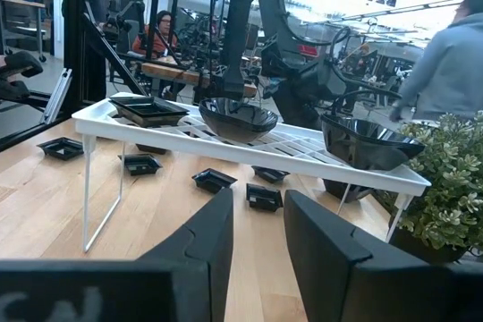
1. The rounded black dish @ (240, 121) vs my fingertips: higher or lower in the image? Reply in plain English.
The rounded black dish @ (240, 121) is higher in the image.
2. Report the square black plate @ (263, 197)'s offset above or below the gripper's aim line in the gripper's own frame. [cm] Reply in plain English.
It's 16.6 cm down.
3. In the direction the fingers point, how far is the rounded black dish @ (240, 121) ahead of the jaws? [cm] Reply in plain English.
16.1 cm more.
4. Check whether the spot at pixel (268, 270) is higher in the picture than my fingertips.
No.
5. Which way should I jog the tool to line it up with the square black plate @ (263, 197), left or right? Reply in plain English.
Confirmed: right.
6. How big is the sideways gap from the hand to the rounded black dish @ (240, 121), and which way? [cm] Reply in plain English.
Looks like 0.3 cm left.
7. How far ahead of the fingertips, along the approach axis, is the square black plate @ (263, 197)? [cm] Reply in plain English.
33.1 cm along the approach axis.
